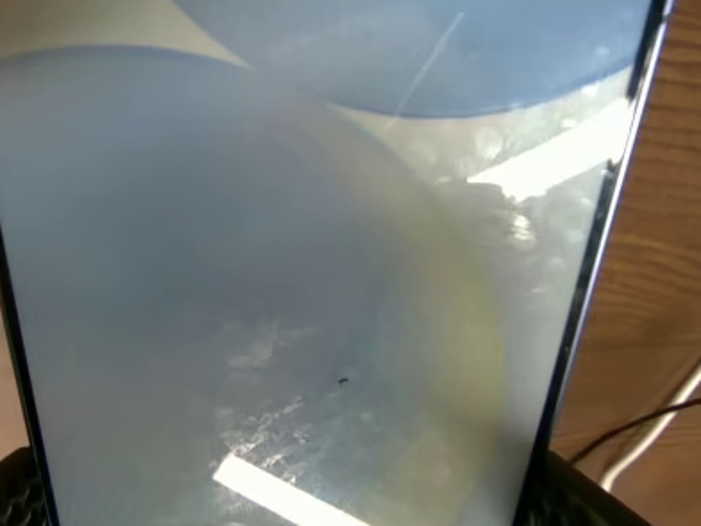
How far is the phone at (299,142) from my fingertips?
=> 2.3 in.
